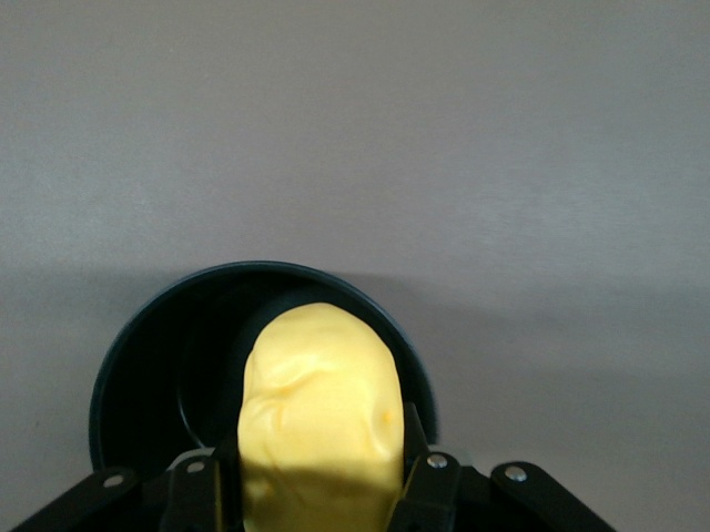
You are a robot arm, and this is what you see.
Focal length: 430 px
[INFO] measured depth of the spot at (281, 223): 29cm
[INFO] range to the pot @ (168, 367): 27cm
[INFO] the yellow potato @ (323, 411) observed depth: 12cm
[INFO] depth reading for the spot at (221, 153): 29cm
[INFO] measured depth of the spot at (457, 196): 29cm
[INFO] distance from the spot at (464, 405) to the yellow potato @ (323, 411): 20cm
